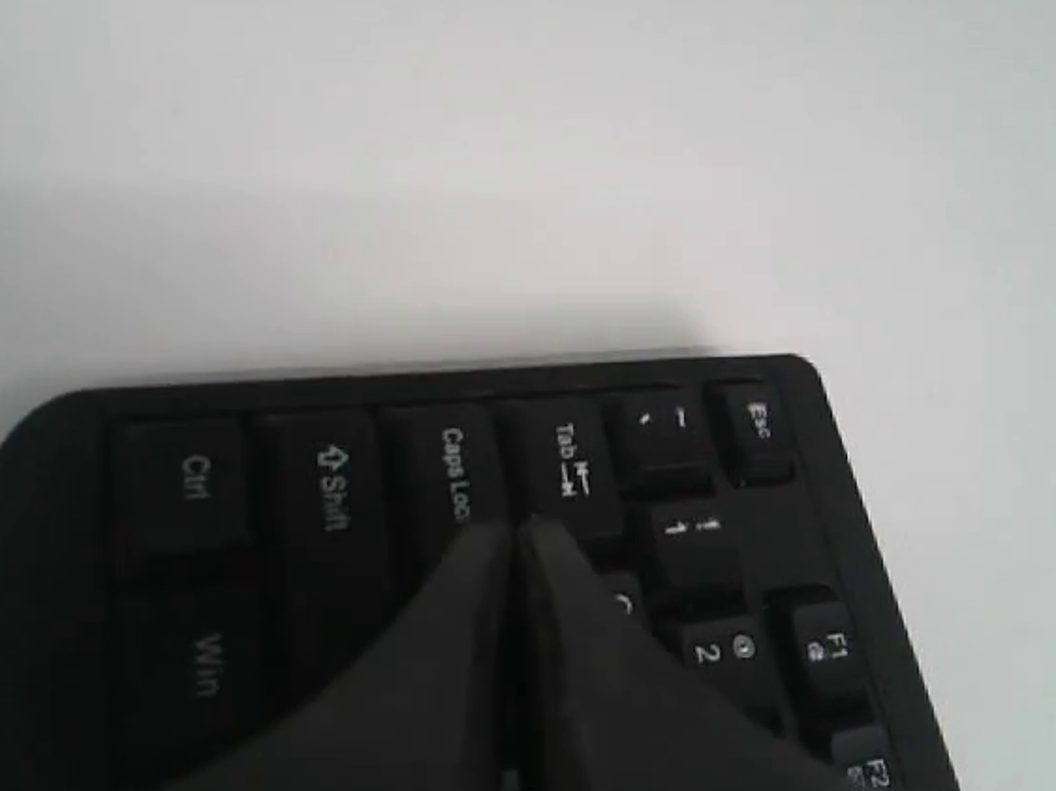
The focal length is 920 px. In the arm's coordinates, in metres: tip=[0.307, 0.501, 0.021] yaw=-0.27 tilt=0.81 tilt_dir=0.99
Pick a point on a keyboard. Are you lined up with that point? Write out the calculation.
Keyboard: pixel (194, 551)
Where the gripper would land if it went straight down: (439, 660)
Error right in the image ~ -0.040 m
Error up in the image ~ 0.010 m
Image right, in the arm's axes = (cos(yaw), sin(yaw)) = (cos(-0.27), sin(-0.27)) = (0.964, -0.267)
Image up, in the arm's axes = (-sin(yaw), cos(yaw)) = (0.267, 0.964)
Move = error right * image right + error up * image up = -0.040 * (0.964, -0.267) + 0.010 * (0.267, 0.964) = (-0.036, 0.020) m
Target = tip + move = (0.307, 0.501) + (-0.036, 0.020) = (0.271, 0.521) m
Distance to move = sqrt((-0.036)**2 + 0.020**2) = 0.041 m
Lined up (within 0.02 m)? 0.041 >= 0.02, so no
